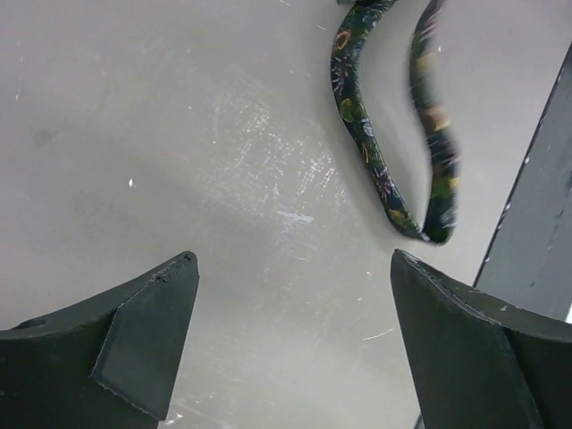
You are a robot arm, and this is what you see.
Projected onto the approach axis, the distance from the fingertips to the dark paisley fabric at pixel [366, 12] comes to 212 mm.
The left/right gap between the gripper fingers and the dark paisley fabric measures 56 mm right.
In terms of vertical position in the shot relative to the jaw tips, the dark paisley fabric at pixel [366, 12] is further up.
